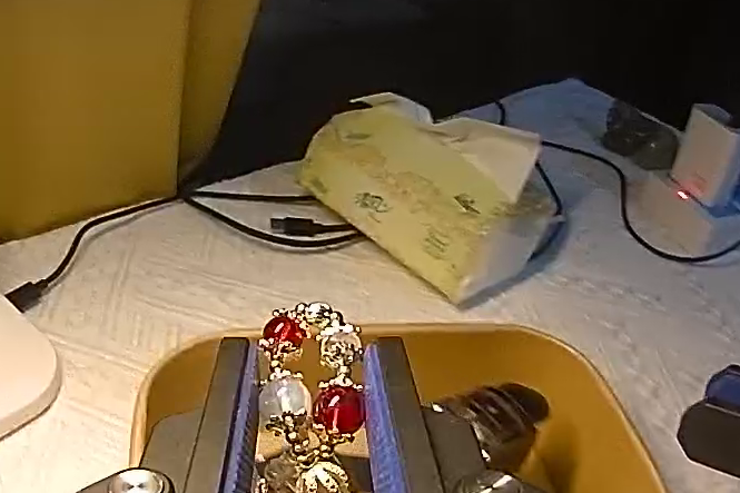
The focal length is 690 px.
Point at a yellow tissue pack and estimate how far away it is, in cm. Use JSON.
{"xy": [450, 195], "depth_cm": 33.6}
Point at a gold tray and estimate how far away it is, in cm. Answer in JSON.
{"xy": [592, 461], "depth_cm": 22.2}
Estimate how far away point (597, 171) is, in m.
0.492
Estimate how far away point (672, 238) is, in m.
0.418
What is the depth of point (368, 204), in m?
0.354
